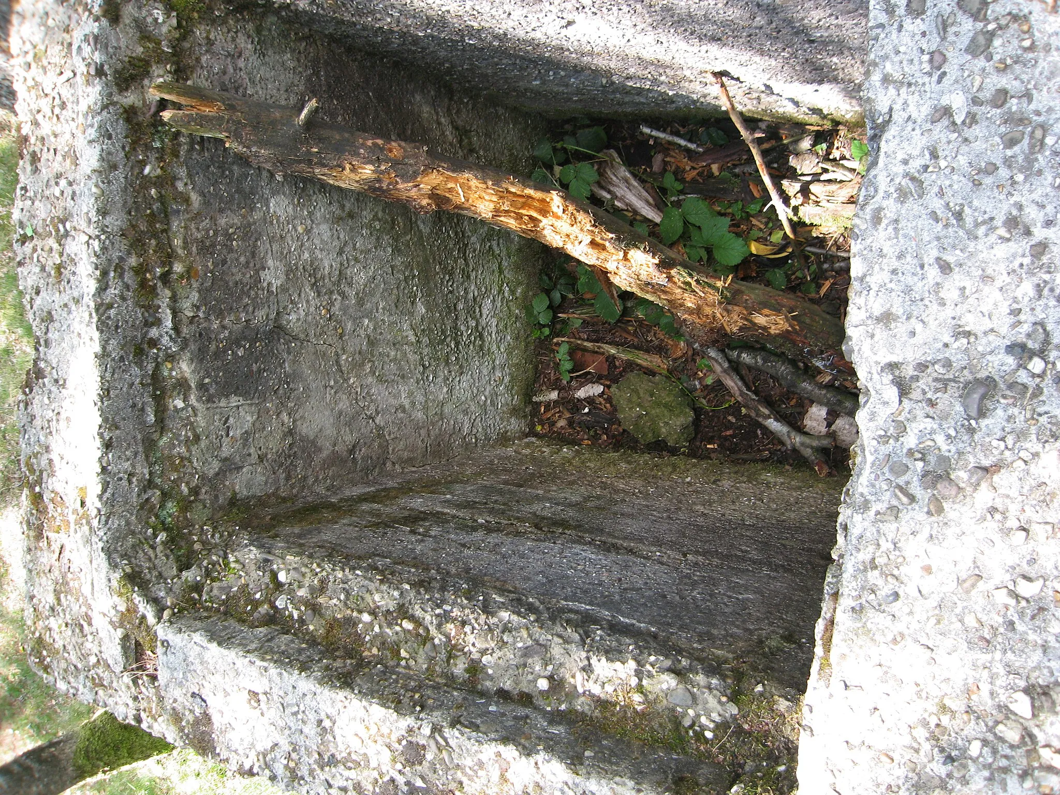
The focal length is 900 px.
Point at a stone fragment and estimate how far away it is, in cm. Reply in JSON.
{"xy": [654, 409], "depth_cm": 143.8}
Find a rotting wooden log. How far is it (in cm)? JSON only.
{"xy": [517, 215], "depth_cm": 113.8}
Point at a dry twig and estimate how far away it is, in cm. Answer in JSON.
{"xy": [757, 157], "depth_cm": 128.3}
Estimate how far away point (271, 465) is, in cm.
107.5
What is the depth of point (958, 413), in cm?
67.9
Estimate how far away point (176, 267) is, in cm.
97.3
